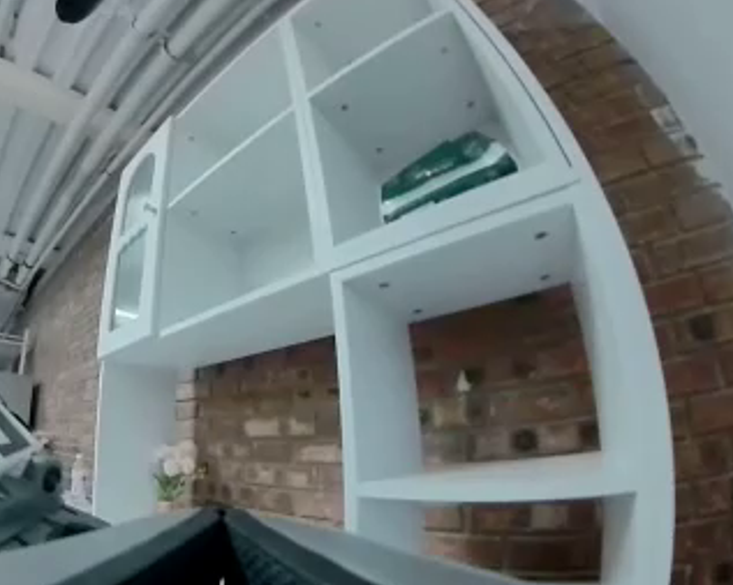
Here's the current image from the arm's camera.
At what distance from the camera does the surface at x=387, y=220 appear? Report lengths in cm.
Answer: Maybe 45.1 centimeters.
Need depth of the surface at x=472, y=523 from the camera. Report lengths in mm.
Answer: About 556 millimeters from the camera.
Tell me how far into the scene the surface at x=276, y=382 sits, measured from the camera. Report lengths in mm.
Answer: Roughly 830 millimeters.
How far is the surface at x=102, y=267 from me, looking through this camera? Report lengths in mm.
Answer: 1698 millimeters or so.
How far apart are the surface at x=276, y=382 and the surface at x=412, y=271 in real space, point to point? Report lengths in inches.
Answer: Looks like 21.1 inches.
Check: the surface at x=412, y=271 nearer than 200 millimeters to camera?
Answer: no
